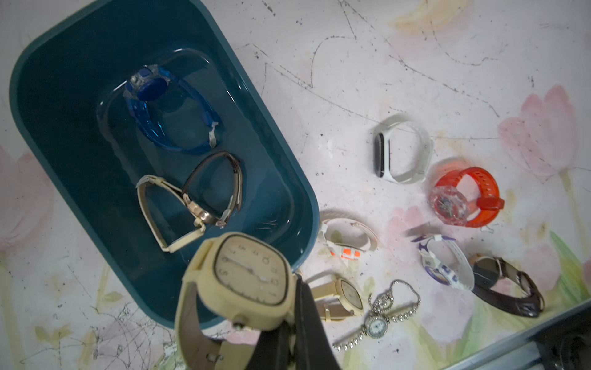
Input: Which is horizontally closer to the right edge of the image, the blue watch @ (x=146, y=85) or the cream watch @ (x=241, y=276)?
Output: the cream watch
Input: A person stands opposite the camera, facing it. Is 'reach right from the red watch @ (x=448, y=202)' the right advice for getting the cream watch @ (x=241, y=276)?
Output: yes
Input: Suppose the red watch @ (x=448, y=202) gets towed away from the blue watch @ (x=146, y=85). Which side of the red watch @ (x=448, y=202) is at the front, left or right?
Output: right
